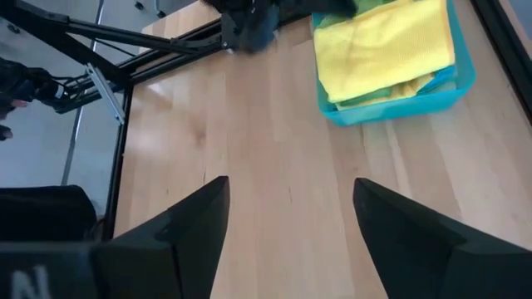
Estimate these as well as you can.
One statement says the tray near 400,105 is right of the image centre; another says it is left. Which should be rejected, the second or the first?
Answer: the second
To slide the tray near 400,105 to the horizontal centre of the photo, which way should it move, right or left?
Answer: left
